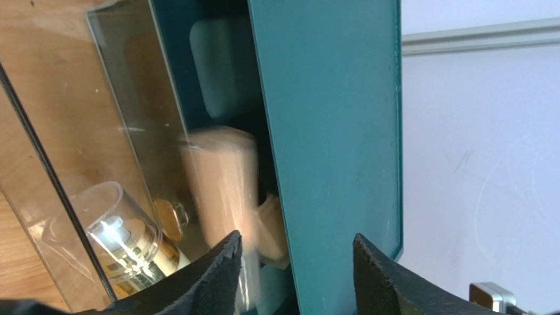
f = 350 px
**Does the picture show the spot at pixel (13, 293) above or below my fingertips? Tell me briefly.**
In the picture, the spot at pixel (13, 293) is below the fingertips.

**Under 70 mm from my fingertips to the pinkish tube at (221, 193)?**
No

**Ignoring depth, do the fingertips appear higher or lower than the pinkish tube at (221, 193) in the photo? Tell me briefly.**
In the photo, the fingertips appear lower than the pinkish tube at (221, 193).

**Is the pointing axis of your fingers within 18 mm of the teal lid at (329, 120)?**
No

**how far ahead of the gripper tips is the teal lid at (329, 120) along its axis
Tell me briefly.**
Roughly 130 mm ahead of the tips.

